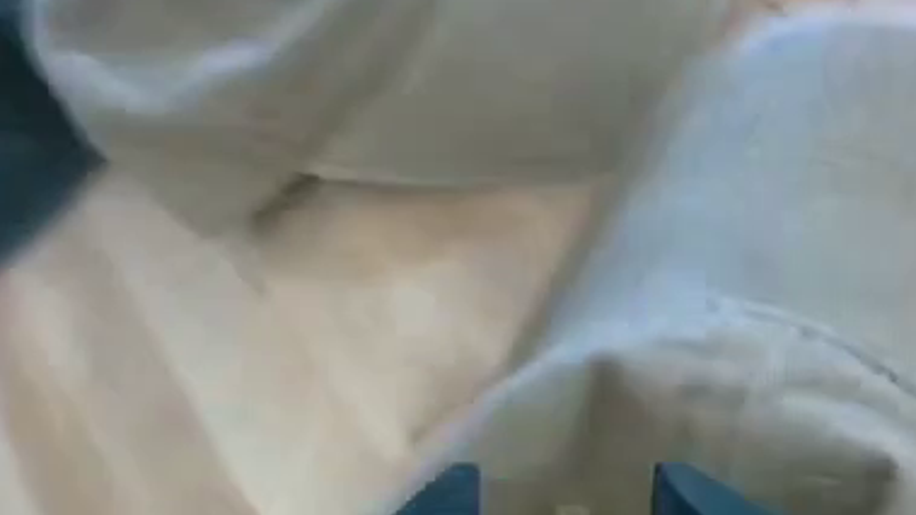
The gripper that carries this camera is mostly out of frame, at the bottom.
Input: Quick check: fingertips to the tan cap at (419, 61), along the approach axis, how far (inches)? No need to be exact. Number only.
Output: 5
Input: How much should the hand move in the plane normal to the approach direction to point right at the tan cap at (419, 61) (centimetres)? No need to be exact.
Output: left: 4, then up: 6
